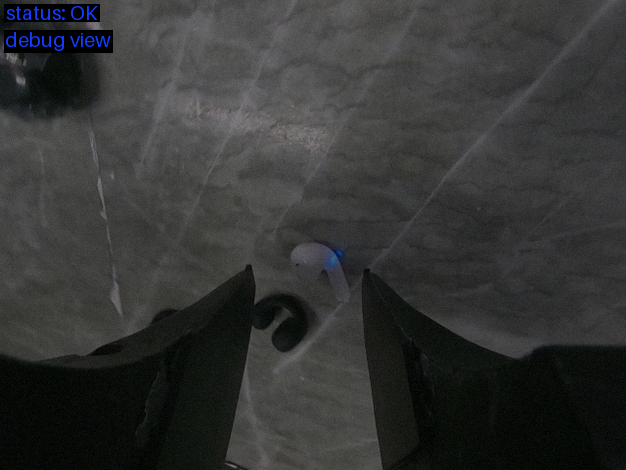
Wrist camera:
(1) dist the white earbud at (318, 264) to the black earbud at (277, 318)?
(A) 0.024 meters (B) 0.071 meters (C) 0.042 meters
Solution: (C)
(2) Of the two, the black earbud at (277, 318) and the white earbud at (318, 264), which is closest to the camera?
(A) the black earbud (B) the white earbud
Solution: (B)
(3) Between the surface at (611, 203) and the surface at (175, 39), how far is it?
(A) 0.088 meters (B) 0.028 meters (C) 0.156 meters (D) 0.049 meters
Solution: (C)
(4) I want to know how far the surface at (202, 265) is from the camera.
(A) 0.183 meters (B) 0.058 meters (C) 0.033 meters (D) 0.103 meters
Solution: (A)
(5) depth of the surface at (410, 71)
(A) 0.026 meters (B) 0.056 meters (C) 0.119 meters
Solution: (C)
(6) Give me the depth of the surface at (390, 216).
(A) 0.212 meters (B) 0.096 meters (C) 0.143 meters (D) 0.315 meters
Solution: (C)
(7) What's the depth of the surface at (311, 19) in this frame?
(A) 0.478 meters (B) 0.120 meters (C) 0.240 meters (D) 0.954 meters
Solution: (B)
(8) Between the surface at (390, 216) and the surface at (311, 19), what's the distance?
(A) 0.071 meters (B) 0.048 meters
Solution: (A)
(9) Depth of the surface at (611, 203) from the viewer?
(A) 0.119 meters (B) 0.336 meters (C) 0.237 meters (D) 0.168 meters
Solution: (A)
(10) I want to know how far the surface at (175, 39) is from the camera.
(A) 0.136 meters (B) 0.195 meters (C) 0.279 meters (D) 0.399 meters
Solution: (A)
